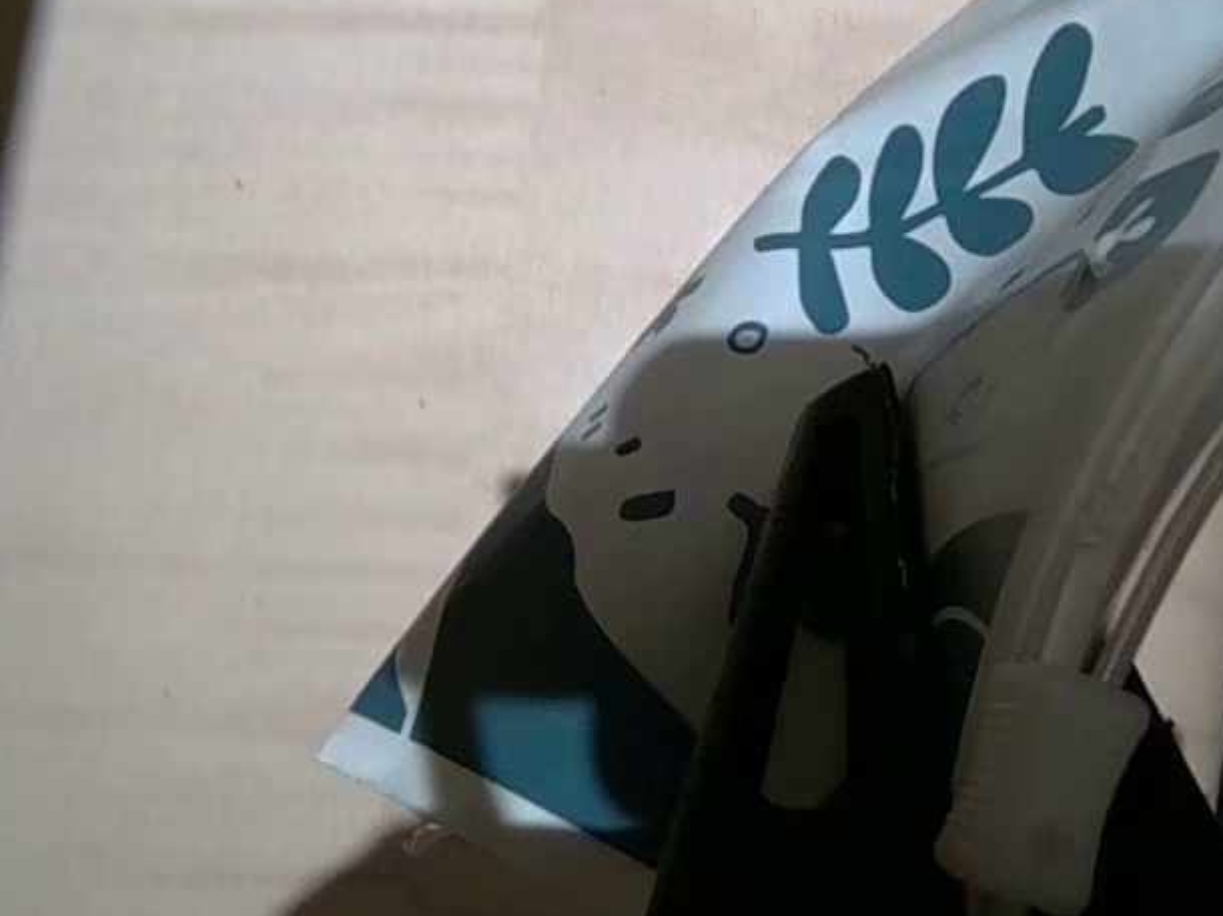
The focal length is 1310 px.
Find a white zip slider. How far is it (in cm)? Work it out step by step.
Location: (1031, 792)
Opposite edges: (996, 898), (1074, 670)
Size in pixels = √((1074 − 996)² + (898 − 670)²) = 241 px
Real size ≈ 1.4 cm
Distance from the camera = focal length × real size / size in pixels = 1310 × 1.4 / 241 = 7.6 cm
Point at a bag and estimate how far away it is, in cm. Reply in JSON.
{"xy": [987, 163], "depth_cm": 13.8}
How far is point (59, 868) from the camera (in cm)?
19.0
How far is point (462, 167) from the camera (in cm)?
20.1
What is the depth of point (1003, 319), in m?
0.112
